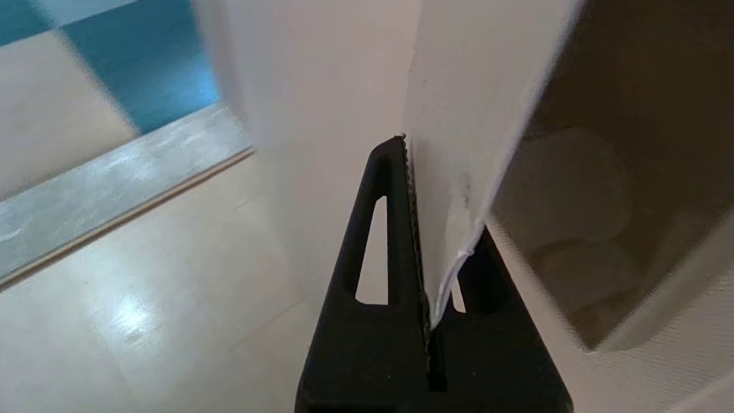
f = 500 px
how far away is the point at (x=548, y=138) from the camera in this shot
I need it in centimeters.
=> roughly 15.9 cm
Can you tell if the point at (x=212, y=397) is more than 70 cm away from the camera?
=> yes
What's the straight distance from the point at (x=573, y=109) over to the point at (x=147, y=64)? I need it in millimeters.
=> roughly 1820 mm
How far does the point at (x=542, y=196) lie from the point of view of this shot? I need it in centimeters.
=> roughly 17.1 cm
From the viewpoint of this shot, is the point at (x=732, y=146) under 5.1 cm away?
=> no
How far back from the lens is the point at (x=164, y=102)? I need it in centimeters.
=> roughly 156.5 cm
